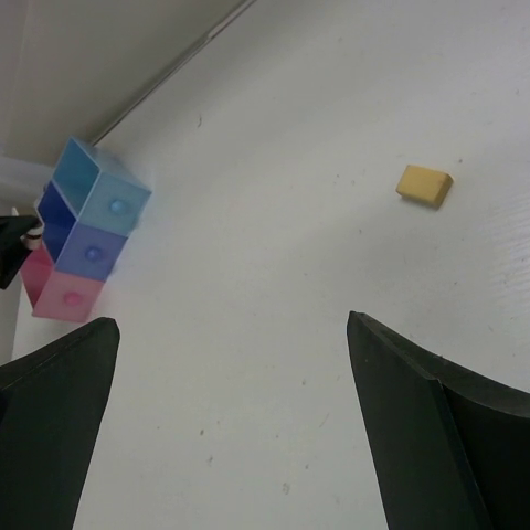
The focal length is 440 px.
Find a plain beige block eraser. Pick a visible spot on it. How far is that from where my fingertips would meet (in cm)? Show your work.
Where the fingertips would meet: pixel (232, 324), depth ≈ 14.9 cm
Plain beige block eraser: pixel (423, 184), depth ≈ 30.7 cm
Forward = object depth - fingertip depth = 30.7 - 14.9 = 15.8 cm
Right of the fingertips ≈ 13.0 cm
Down from the fingertips ≈ -7.8 cm
Total distance = sqrt(forward^2 + right^2 + down^2) = sqrt(15.8^2 + 13.0^2 + (-7.8)^2) = 21.9 cm
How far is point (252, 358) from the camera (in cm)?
39.8
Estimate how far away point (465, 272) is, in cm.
28.7
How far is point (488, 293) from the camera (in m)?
0.274
